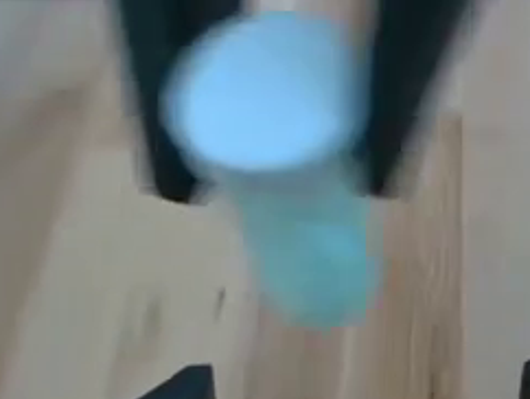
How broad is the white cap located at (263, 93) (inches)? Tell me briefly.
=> Around 1.1 inches, I'd say.
